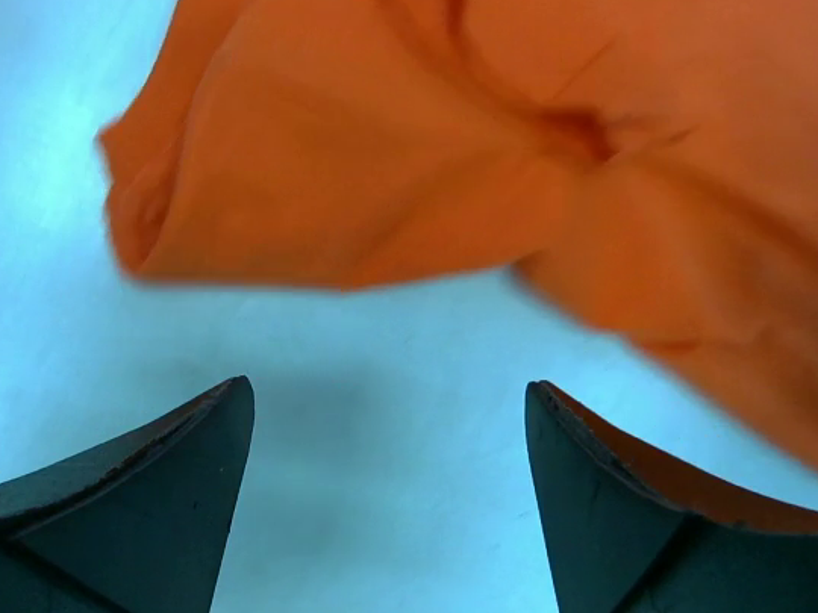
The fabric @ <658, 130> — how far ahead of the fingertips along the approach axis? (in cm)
Around 16.7 cm.

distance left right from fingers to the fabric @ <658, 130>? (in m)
0.119 m to the right.

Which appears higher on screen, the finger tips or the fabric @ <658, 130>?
The fabric @ <658, 130>.

